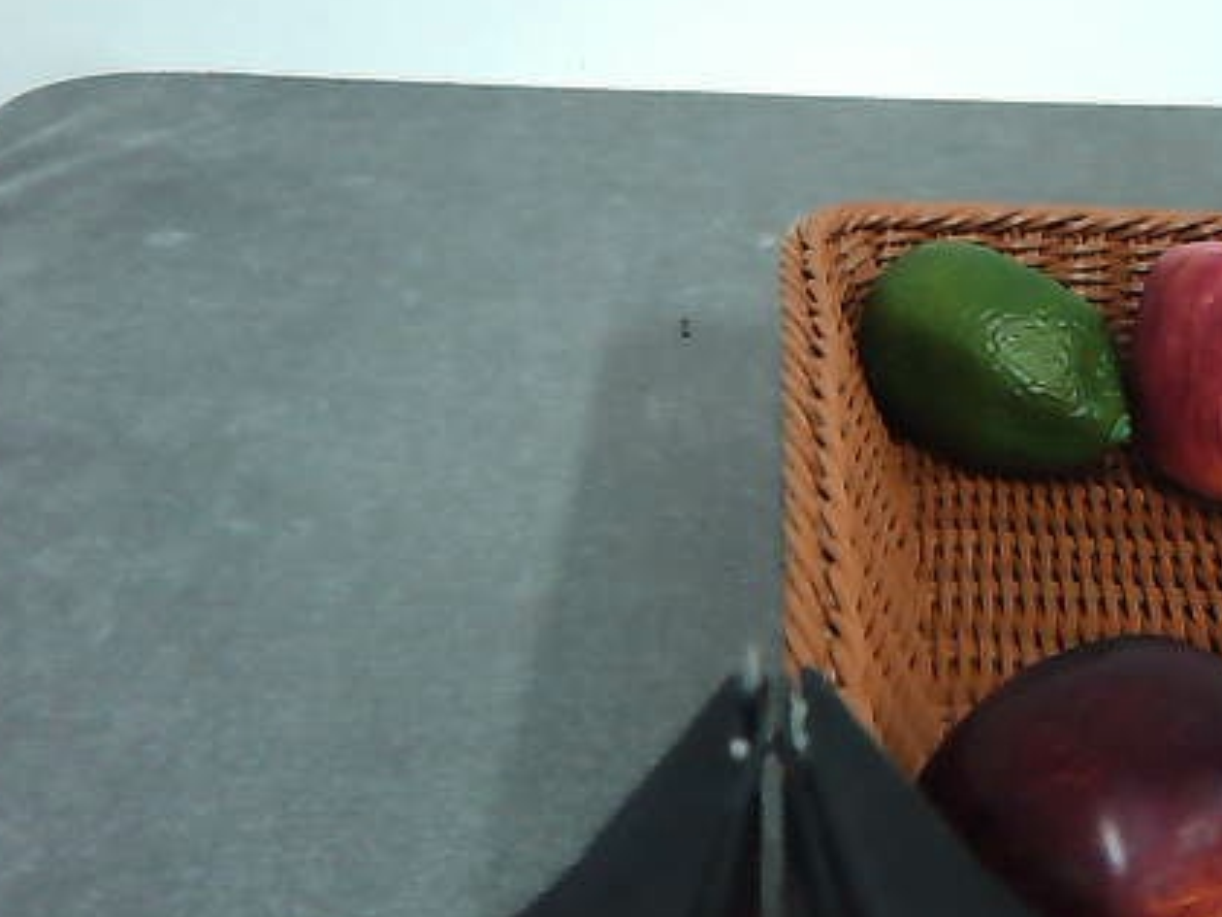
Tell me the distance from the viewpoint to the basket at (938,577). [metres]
0.337
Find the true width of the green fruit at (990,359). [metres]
0.057
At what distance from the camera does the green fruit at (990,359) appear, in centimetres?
35.4
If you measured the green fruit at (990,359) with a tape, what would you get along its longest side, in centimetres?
8.2
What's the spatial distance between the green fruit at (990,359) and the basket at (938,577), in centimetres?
6.1
